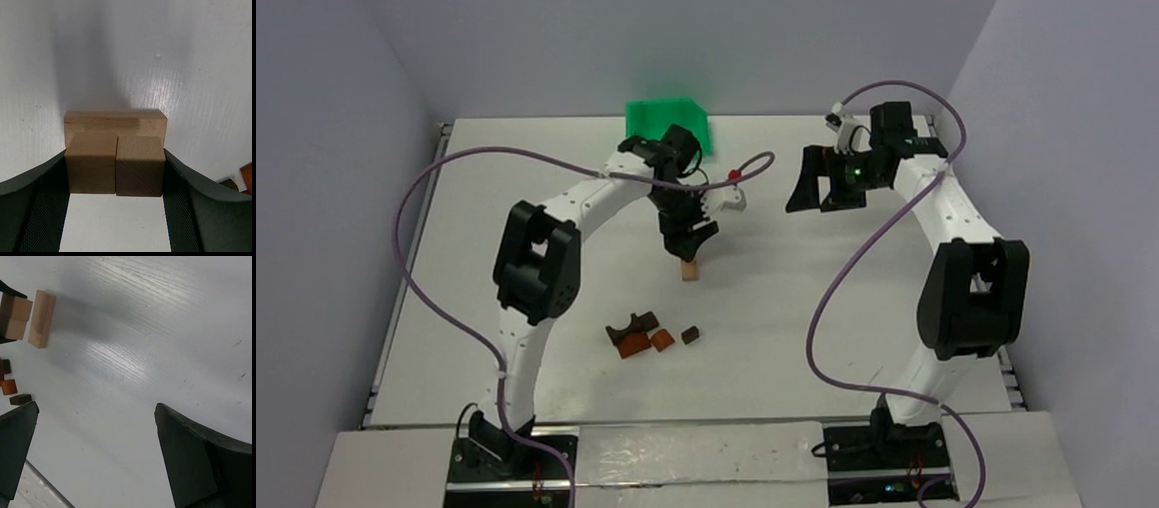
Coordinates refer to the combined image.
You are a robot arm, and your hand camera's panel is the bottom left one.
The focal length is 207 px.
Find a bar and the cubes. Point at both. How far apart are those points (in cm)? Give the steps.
Bar: pixel (43, 318), depth ≈ 32.9 cm
Cubes: pixel (14, 316), depth ≈ 28.0 cm
Difference in the image plane ≈ 2.9 cm
Depth difference = 32.9 − 28.0 = 4.9 cm
Total distance = √(difference in the image plane² + depth difference²) = √(2.9² + 4.9²) = 5.7 cm
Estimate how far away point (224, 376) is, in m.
0.227
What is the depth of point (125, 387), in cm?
29.5
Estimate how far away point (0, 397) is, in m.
0.466
